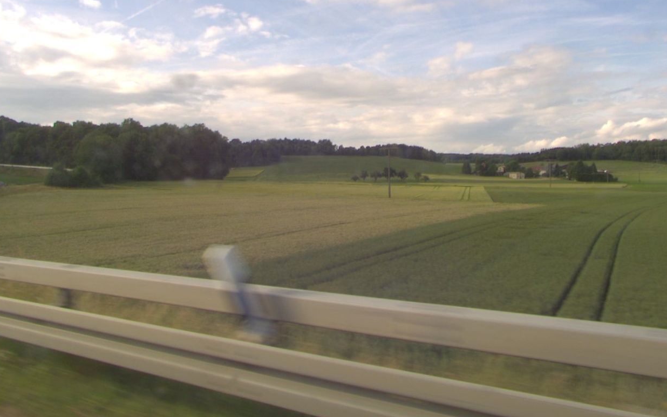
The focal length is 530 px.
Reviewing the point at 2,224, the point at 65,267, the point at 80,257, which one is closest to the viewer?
the point at 65,267

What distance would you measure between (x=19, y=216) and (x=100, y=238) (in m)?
28.0

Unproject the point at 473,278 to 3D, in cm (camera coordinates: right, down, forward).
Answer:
(920, 440, 3551)

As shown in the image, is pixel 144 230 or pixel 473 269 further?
pixel 144 230

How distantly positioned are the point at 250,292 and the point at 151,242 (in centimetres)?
2615

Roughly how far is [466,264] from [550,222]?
122 feet

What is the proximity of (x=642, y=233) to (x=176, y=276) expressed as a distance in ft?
169

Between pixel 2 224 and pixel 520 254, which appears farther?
pixel 2 224

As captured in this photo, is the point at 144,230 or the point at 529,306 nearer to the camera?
the point at 529,306

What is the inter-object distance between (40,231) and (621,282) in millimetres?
56065

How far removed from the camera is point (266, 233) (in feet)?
191

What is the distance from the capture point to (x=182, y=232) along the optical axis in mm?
58122

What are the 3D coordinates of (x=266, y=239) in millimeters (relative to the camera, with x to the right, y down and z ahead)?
(-6927, 3004, 54321)

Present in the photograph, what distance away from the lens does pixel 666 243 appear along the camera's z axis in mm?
52487

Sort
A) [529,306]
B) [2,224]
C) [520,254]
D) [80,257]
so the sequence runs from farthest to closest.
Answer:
[2,224] → [520,254] → [80,257] → [529,306]

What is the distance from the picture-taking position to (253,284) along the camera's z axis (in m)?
32.6

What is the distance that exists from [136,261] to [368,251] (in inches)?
736

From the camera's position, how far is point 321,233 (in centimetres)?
5814

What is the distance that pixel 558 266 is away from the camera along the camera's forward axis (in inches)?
1587

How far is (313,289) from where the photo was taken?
30.8 metres

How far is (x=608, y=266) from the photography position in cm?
4184

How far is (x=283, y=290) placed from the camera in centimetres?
3115

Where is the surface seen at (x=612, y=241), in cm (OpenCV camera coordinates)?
(2769, 311, 5404)
